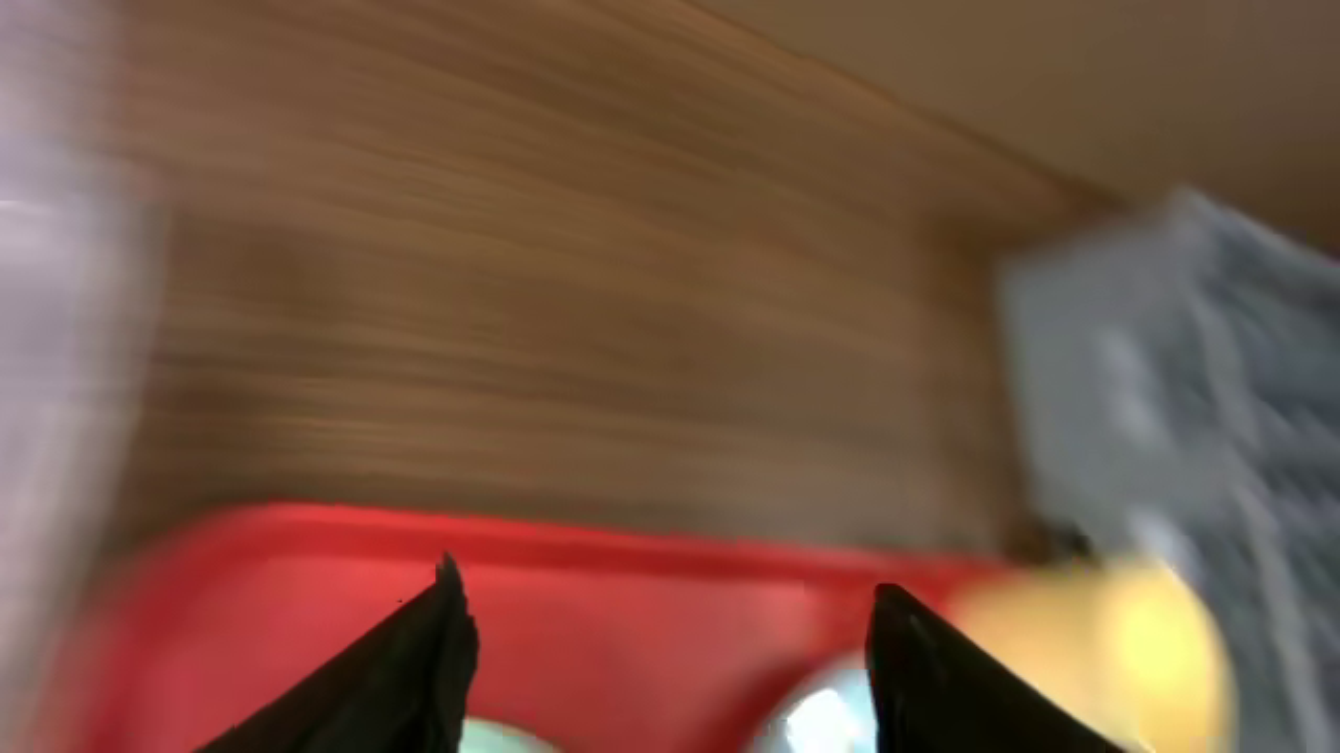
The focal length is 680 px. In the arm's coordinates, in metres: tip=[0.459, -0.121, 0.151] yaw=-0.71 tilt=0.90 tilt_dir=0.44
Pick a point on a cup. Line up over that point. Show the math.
Cup: pixel (1108, 626)
Going straight down, the gripper lands at: (449, 615)
Error right in the image: about 0.239 m
Error up in the image: about -0.002 m
Image right, in the arm's axes = (cos(yaw), sin(yaw)) = (cos(-0.71), sin(-0.71)) = (0.758, -0.652)
Image up, in the arm's axes = (-sin(yaw), cos(yaw)) = (0.652, 0.758)
Move = error right * image right + error up * image up = 0.239 * (0.758, -0.652) + (-0.002) * (0.652, 0.758) = (0.180, -0.157) m
Goal = tip + move = (0.459, -0.121) + (0.180, -0.157) = (0.639, -0.278) m
Length of the move = sqrt(0.180^2 + (-0.157)^2) = 0.239 m
Lined up before moving (within 0.02 m)? 0.239 >= 0.02, so no
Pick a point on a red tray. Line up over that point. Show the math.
Red tray: pixel (627, 586)
Going straight down, the gripper lands at: (449, 615)
Error right in the image: about 0.065 m
Error up in the image: about 0.012 m
Image right, in the arm's axes = (cos(yaw), sin(yaw)) = (cos(-0.71), sin(-0.71)) = (0.758, -0.652)
Image up, in the arm's axes = (-sin(yaw), cos(yaw)) = (0.652, 0.758)
Move = error right * image right + error up * image up = 0.065 * (0.758, -0.652) + 0.012 * (0.652, 0.758) = (0.057, -0.033) m
Goal = tip + move = (0.459, -0.121) + (0.057, -0.033) = (0.516, -0.154) m
Length of the move = sqrt(0.057^2 + (-0.033)^2) = 0.066 m
Lined up before moving (within 0.02 m)? 0.066 >= 0.02, so no
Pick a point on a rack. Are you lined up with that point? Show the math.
Rack: pixel (1194, 377)
Going straight down, the gripper lands at: (449, 615)
Error right in the image: about 0.316 m
Error up in the image: about 0.111 m
Image right, in the arm's axes = (cos(yaw), sin(yaw)) = (cos(-0.71), sin(-0.71)) = (0.758, -0.652)
Image up, in the arm's axes = (-sin(yaw), cos(yaw)) = (0.652, 0.758)
Move = error right * image right + error up * image up = 0.316 * (0.758, -0.652) + 0.111 * (0.652, 0.758) = (0.312, -0.122) m
Goal = tip + move = (0.459, -0.121) + (0.312, -0.122) = (0.771, -0.243) m
Length of the move = sqrt(0.312^2 + (-0.122)^2) = 0.335 m
Lined up (within 0.02 m)? 0.335 >= 0.02, so no
